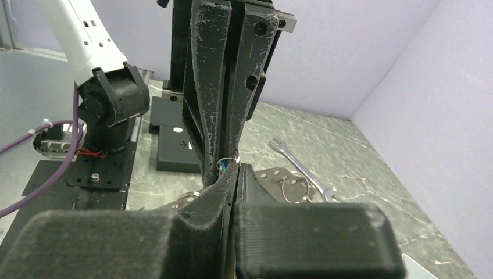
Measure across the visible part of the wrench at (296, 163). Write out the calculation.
True size ≈ 20.0 cm
Opposite edges: (271, 140), (333, 199)
Apparent size = √((333 − 271)² + (199 − 140)²) = 86 px
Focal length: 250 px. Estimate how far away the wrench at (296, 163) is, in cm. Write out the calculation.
Distance from the camera = focal length × true size / apparent size = 250 × 20.0 / 86 = 58.1 cm
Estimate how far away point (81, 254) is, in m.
0.030
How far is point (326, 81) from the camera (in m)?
0.808
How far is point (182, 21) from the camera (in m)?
0.156
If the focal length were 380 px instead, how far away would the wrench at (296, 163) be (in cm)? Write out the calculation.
Distance from the camera = focal length × true size / apparent size = 380 × 20.0 / 86 = 88.4 cm
